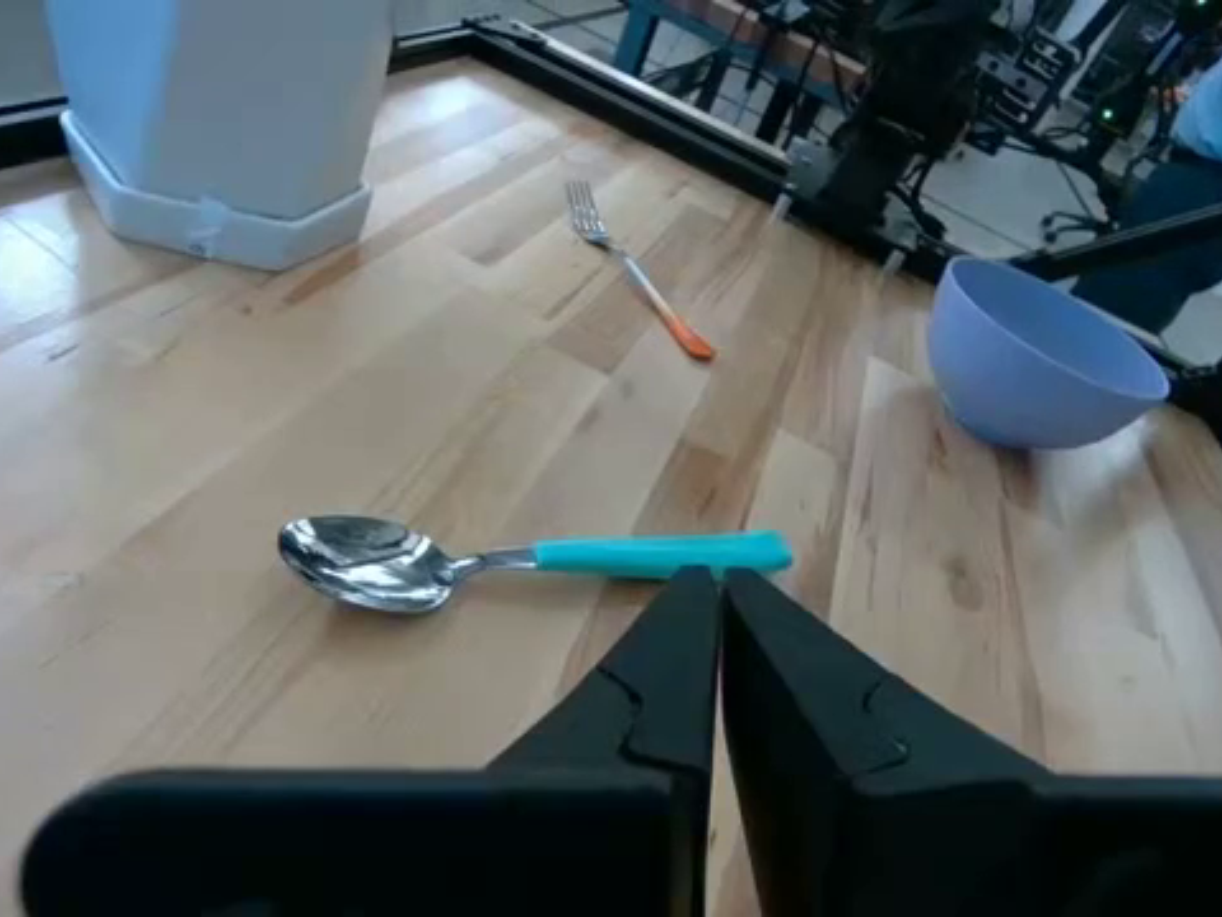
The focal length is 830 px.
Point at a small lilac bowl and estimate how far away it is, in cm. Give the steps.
Pixel: (1047, 378)
Opposite edges: (933, 320), (1132, 419)
Apparent span = √((1132 − 933)² + (419 − 320)²) = 222 px
Real span ≈ 12.3 cm
Distance from the camera = focal length × real span / apparent span = 830 × 12.3 / 222 = 46.0 cm
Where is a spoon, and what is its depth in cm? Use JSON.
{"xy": [370, 561], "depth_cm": 25.9}
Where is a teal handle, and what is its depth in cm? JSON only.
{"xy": [640, 559], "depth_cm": 30.8}
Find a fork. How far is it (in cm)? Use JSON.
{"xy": [579, 192], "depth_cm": 57.9}
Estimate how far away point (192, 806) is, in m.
0.03
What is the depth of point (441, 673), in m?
0.25
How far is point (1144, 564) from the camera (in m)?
0.47
